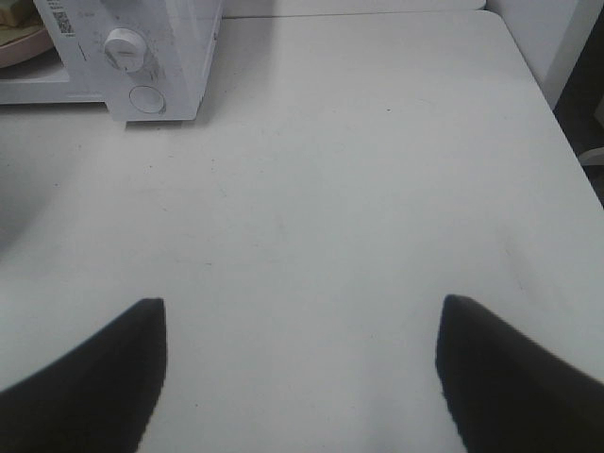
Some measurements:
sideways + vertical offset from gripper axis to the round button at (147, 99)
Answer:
left: 15.4 centimeters and up: 0.1 centimeters
